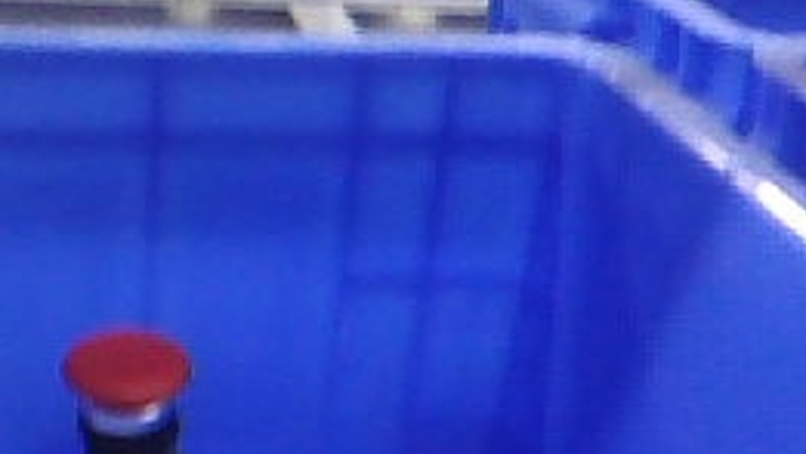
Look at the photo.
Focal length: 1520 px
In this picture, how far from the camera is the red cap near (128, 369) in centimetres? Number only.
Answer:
45.0
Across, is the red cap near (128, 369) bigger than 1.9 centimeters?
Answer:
Yes.
